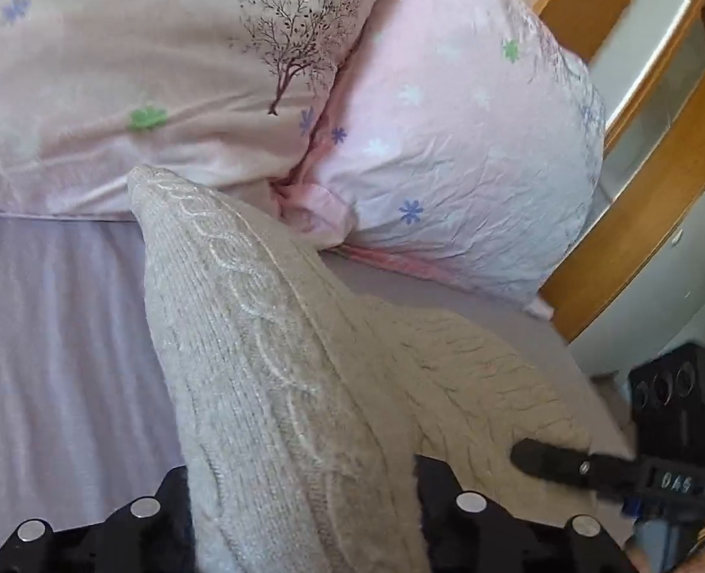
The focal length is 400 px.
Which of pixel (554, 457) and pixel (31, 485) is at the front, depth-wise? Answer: Pixel (31, 485).
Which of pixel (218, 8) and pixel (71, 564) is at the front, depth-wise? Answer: Pixel (71, 564).
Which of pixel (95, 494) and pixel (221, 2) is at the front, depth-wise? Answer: Pixel (95, 494).
